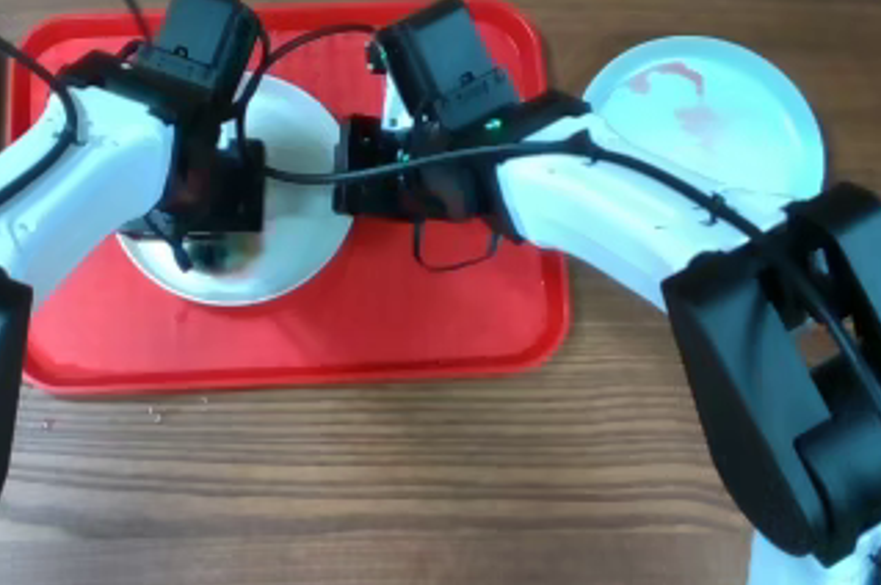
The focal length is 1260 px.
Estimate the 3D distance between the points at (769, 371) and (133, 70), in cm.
35.7
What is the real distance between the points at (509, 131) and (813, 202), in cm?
20.4
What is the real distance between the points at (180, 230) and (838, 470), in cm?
46.3
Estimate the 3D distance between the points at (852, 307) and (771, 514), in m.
0.097
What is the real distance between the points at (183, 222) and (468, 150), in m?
0.213
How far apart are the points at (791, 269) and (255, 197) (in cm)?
39.3
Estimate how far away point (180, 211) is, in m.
0.789
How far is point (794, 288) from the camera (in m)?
0.527
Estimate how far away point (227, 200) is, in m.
0.834
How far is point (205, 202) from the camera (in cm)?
79.8
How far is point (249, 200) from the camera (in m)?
0.833
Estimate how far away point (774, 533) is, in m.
0.518
